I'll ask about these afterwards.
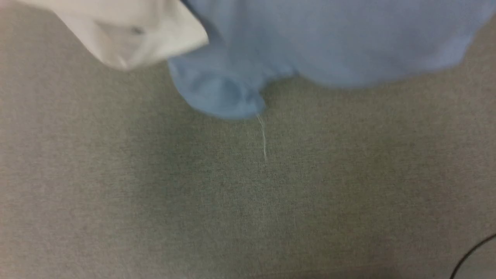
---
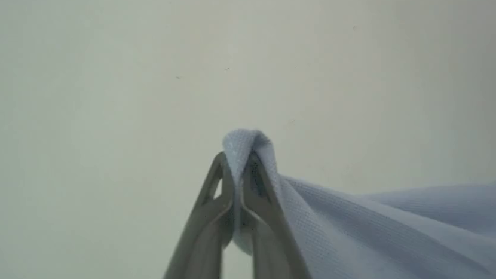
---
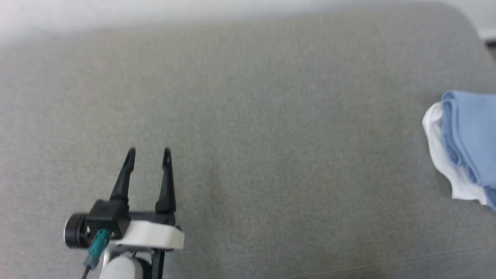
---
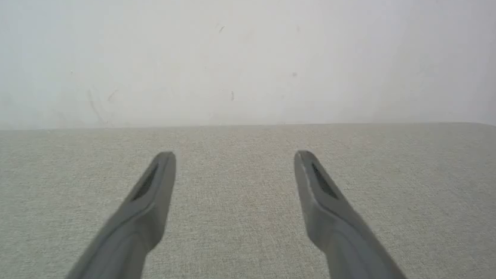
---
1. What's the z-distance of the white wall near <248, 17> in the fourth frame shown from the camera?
19.9 inches
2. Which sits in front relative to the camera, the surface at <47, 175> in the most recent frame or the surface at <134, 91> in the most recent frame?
The surface at <47, 175> in the most recent frame
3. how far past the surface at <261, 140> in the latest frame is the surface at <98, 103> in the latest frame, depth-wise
6.1 inches
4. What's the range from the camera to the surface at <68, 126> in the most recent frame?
22.0 inches
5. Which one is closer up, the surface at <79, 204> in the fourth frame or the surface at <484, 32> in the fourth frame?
The surface at <79, 204> in the fourth frame
